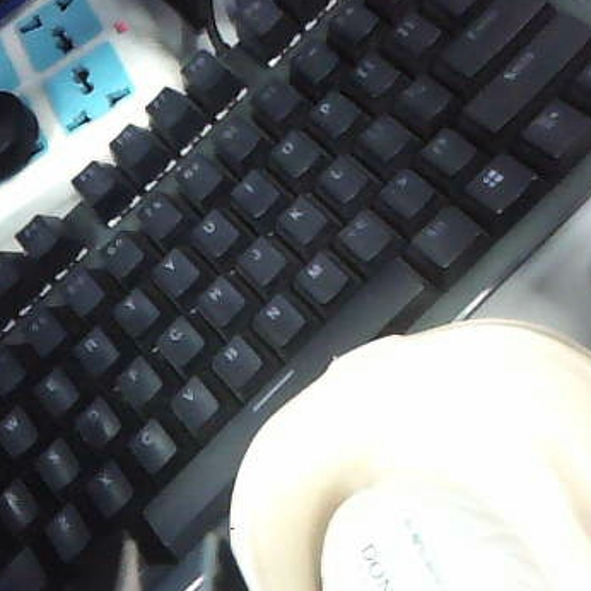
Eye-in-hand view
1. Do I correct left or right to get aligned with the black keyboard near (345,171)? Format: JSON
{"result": "right"}
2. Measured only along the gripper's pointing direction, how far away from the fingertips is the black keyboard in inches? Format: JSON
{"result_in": 6.7}
